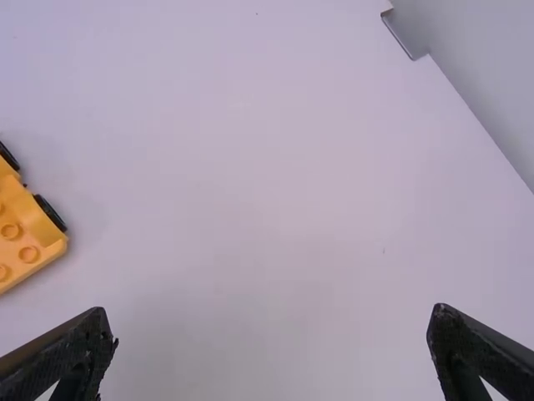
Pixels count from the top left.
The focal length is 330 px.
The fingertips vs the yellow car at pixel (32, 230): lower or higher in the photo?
Lower

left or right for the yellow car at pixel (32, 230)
Left

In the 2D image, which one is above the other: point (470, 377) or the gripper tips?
The gripper tips

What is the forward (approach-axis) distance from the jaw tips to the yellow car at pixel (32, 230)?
7.9cm

